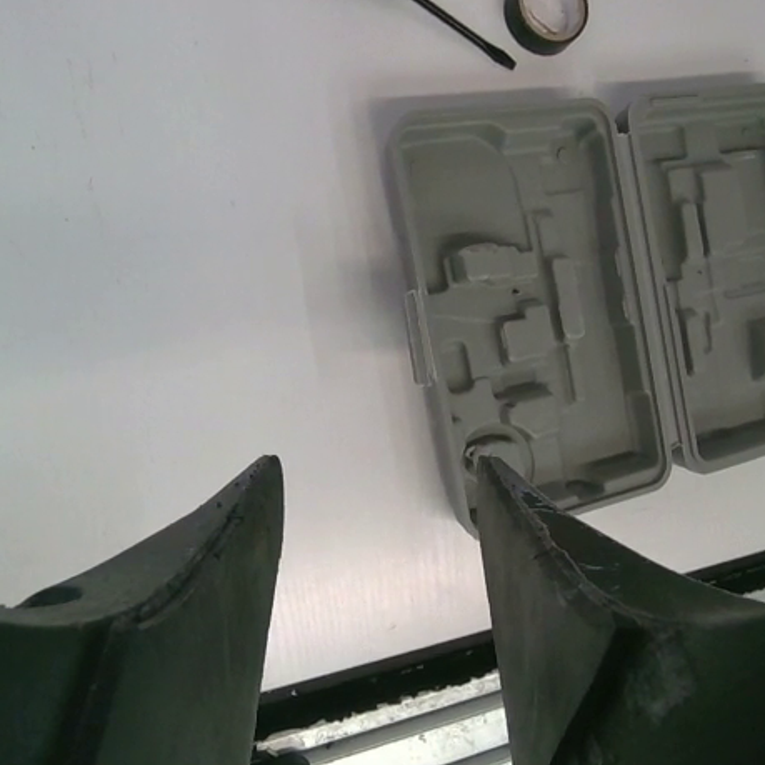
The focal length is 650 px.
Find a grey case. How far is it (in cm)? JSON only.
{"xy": [622, 307], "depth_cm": 33.6}
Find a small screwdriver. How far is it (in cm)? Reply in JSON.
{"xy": [492, 49], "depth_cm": 32.6}
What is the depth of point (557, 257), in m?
0.329
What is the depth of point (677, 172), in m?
0.348
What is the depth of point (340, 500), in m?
0.308
